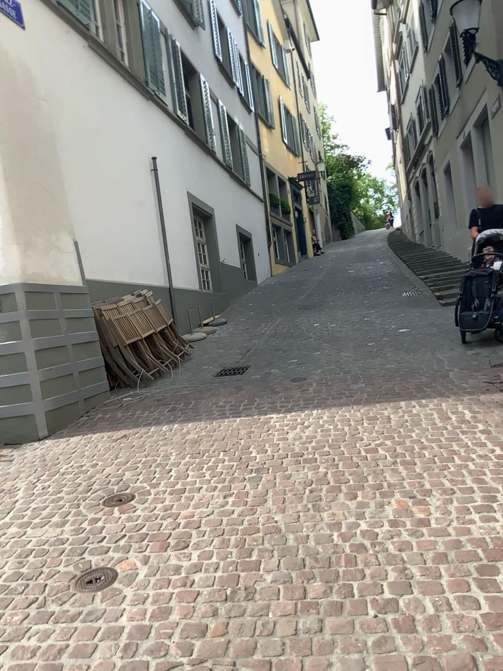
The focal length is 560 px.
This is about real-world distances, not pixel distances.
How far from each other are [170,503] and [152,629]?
105 cm

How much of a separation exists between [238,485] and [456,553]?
1.31m

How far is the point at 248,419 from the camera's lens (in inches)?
177

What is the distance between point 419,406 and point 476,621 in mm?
2476

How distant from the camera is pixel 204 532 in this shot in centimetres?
280

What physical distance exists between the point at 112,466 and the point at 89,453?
398 millimetres

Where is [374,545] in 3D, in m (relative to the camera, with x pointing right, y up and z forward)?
(0.56, -0.98, 2.52)

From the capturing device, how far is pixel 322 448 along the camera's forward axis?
3.73 meters

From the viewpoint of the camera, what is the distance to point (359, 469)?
11.0 ft

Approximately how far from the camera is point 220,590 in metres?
2.32

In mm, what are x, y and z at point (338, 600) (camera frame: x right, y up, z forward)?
(341, -1059, 2174)

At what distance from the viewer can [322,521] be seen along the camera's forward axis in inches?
109

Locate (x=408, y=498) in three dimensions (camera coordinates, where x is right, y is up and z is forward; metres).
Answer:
(0.83, -0.89, 2.91)

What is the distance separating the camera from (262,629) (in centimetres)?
206

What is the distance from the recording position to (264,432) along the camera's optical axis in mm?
4145

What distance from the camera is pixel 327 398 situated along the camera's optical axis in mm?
4883
